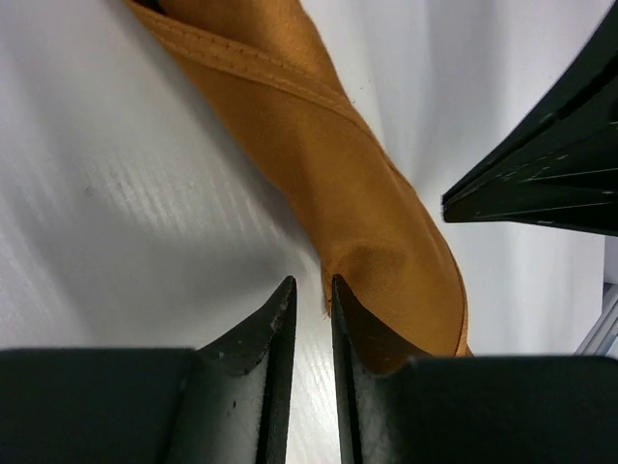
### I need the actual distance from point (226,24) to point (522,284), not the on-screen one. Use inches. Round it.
Around 11 in, point to point.

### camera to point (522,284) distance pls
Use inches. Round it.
Somewhere near 12 in.

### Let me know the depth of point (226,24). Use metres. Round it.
Estimated at 0.11 m.

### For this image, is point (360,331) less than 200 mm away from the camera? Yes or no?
yes

